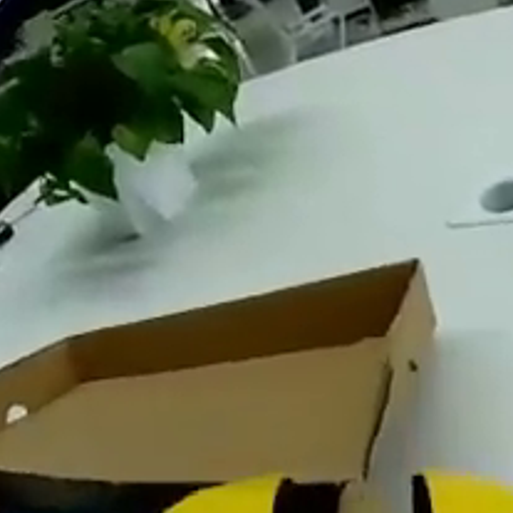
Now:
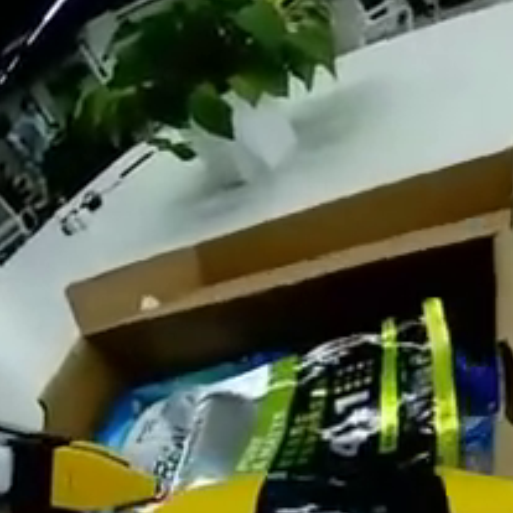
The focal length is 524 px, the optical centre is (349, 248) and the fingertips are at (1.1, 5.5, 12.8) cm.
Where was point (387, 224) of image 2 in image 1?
[259, 341]
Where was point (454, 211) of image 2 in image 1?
[330, 335]
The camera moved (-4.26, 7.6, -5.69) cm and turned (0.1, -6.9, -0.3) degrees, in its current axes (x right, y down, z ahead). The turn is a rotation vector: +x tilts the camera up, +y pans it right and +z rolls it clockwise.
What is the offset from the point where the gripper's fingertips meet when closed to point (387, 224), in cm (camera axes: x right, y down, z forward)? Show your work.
Same point in image 1: (259, 341)
Lens distortion: small
Without the rotation = (259, 341) rotated by (-0.1, 6.9, 0.3) degrees = (322, 340)
Disparity in y = 340 - 224 = 116 px
Pixels from centre = 340 - 248 = 92 px
Depth = (focal length * move down - pixels from centre * move ahead) / disparity = (524 * 7.6 - 92 * (-5.69)) / 116 = (3982.4 - (-523.48)) / 116 = 4505.88 / 116 = 38.8 cm
Right of the camera = (x - centre x) * depth / focal length = (387 - 349) * 38.8 / 524 = 2.8 cm
Down from the camera = (y - centre y) * depth / focal length = (224 - 248) * 38.8 / 524 = -1.8 cm
From the fingertips = (right, down, depth) - fingertips = (2.8, -1.8, 38.8) - (1.1, 5.5, 12.8) = (1.7, -7.3, 26.0) cm
Would closing now pinch that exact spot? no
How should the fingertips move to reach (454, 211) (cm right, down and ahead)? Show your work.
Same point in image 1: (330, 335)
Lens distortion: small
Without the rotation = (330, 335) rotated by (-0.1, 6.9, 0.3) degrees = (393, 336)
Disparity in y = 336 - 211 = 125 px
Pixels from centre = 336 - 248 = 88 px
Depth = (focal length * move down - pixels from centre * move ahead) / disparity = (524 * 7.6 - 88 * (-5.69)) / 125 = (3982.4 - (-500.72)) / 125 = 4483.12 / 125 = 35.9 cm
Right of the camera = (x - centre x) * depth / focal length = (454 - 349) * 35.9 / 524 = 7.2 cm
Down from the camera = (y - centre y) * depth / focal length = (211 - 248) * 35.9 / 524 = -2.5 cm
From the fingertips = (right, down, depth) - fingertips = (7.2, -2.5, 35.9) - (1.1, 5.5, 12.8) = (6.1, -8.0, 23.1) cm
Would closing now pinch that exact spot? no
